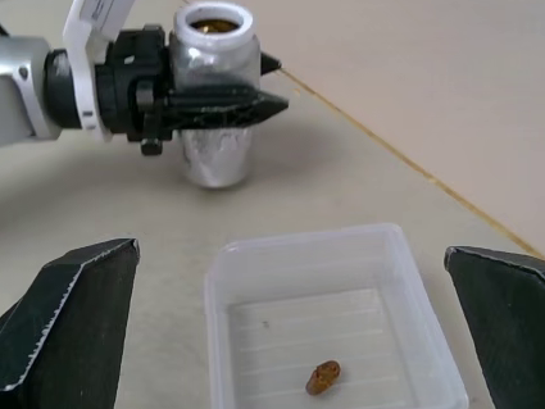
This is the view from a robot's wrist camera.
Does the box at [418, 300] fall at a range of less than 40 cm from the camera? Yep.
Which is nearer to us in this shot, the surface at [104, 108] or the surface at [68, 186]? surface at [104, 108]
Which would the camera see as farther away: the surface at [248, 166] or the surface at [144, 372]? surface at [248, 166]
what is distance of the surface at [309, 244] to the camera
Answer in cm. 29.2
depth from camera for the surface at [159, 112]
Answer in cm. 29.2
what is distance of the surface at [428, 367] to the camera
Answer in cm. 25.7
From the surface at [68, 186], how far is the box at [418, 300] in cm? 25.6
